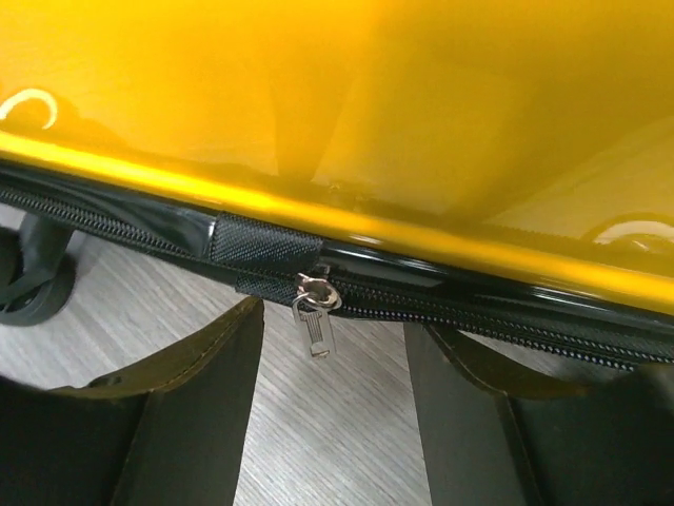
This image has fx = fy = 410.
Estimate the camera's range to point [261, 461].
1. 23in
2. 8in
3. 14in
2
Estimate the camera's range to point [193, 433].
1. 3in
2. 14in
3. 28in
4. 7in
1
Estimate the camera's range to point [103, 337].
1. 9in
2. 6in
1
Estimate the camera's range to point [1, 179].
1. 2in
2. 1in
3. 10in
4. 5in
4
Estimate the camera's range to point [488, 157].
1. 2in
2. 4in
2
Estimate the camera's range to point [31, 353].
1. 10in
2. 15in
1
